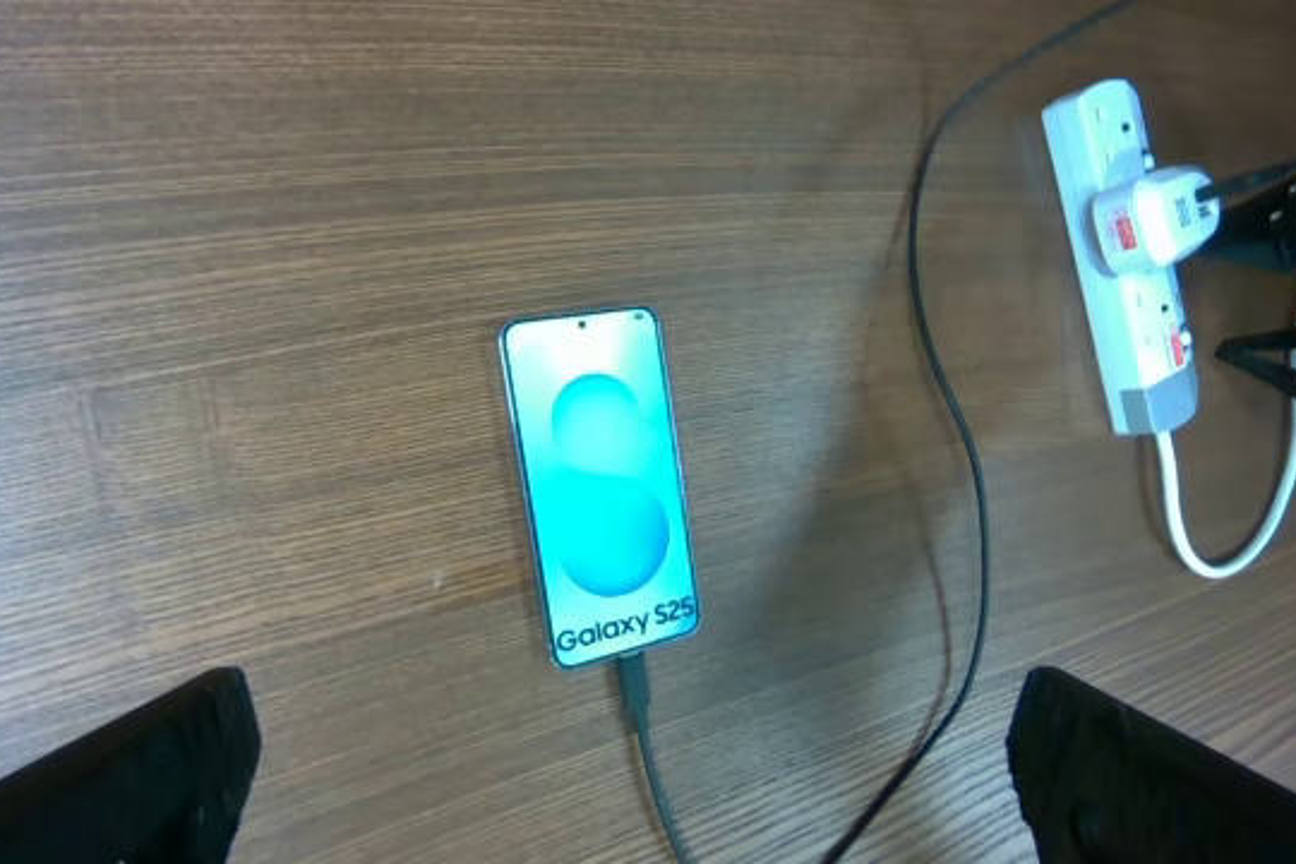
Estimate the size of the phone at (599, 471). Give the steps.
Actual size ≈ 14.3 cm
Edge pixels: (576, 315), (626, 650)
Apparent size = √((626 - 576)² + (650 - 315)²) = 339 px
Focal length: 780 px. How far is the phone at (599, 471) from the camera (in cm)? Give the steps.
Distance = focal length × actual size / apparent size = 780 × 14.3 / 339 = 32.9 cm
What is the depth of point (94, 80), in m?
0.26
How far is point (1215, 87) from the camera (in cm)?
52.2
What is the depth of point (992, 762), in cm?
43.7
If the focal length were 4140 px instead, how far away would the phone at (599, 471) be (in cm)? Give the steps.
Distance = focal length × actual size / apparent size = 4140 × 14.3 / 339 = 174.6 cm
